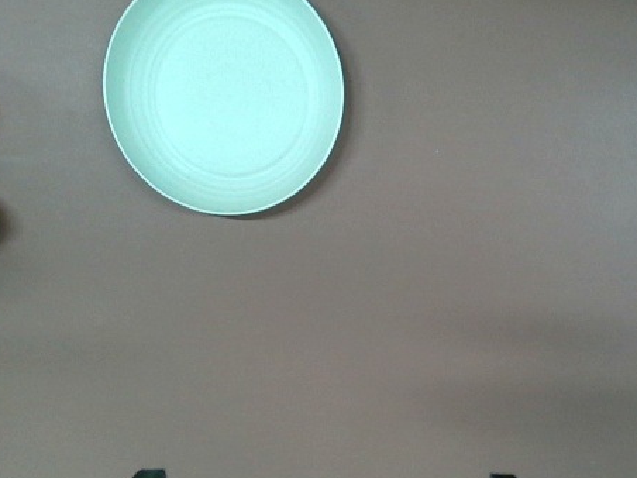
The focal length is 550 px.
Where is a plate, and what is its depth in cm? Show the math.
Position in the image: (221, 79)
Edge pixels: (103, 88), (343, 88)
Size in pixels = 343 − 103 = 240 px
Actual size ≈ 23.0 cm
Depth = focal length × actual size ÷ size in pixels = 550 × 23.0 ÷ 240 = 52.7 cm
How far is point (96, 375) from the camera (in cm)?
58.7
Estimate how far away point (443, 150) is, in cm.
54.4
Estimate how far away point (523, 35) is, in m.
0.524
